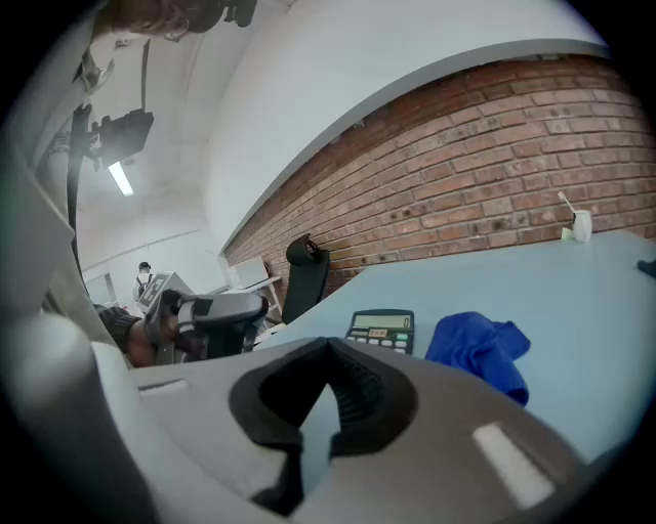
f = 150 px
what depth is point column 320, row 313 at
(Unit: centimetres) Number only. 44.9
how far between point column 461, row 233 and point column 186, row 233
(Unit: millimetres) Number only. 4021
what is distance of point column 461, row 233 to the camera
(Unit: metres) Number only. 0.478
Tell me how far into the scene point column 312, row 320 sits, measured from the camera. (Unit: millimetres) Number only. 422
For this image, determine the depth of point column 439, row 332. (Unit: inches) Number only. 7.2
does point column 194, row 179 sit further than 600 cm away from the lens No.
